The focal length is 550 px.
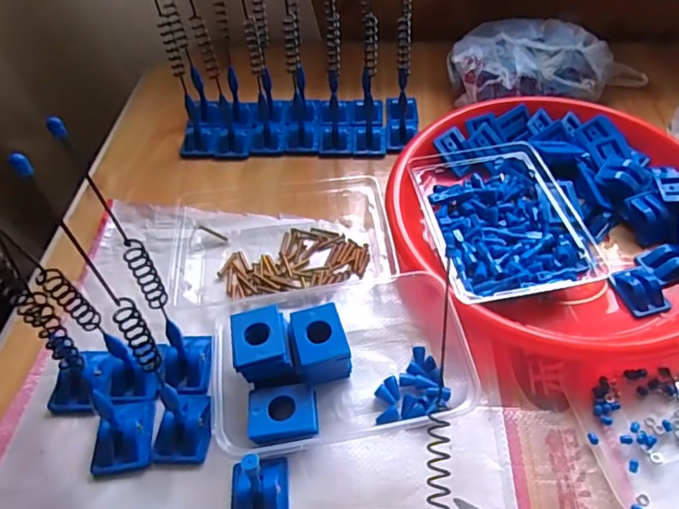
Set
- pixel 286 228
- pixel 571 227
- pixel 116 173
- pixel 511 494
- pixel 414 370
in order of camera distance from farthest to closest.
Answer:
pixel 116 173 > pixel 286 228 > pixel 571 227 > pixel 414 370 > pixel 511 494

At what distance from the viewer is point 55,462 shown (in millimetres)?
377

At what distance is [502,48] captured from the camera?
58.7 centimetres

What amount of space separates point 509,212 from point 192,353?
0.935 feet

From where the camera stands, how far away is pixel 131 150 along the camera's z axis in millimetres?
588

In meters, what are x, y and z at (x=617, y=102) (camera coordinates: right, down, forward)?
(0.324, -0.177, 0.597)

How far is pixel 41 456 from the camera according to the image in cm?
38.1

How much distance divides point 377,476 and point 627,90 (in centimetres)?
53.5

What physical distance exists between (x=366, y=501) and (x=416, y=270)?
0.537ft

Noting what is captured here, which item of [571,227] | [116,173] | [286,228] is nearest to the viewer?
[571,227]

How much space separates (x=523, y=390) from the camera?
0.380m

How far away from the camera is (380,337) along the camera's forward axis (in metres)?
0.419

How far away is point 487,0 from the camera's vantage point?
26.88 inches

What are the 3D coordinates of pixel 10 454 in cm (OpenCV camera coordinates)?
(-20.8, 12.7, 38.2)

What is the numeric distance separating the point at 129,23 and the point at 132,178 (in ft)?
0.802

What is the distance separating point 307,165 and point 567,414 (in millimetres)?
333

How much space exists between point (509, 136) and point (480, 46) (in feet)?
0.376

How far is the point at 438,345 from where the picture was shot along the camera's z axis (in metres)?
0.405

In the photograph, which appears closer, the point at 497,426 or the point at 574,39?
the point at 497,426

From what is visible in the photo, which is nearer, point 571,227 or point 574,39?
point 571,227

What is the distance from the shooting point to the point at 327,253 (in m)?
0.475

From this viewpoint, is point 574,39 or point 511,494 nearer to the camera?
point 511,494

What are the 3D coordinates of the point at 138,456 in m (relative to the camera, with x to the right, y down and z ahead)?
(-0.124, 0.127, 0.368)
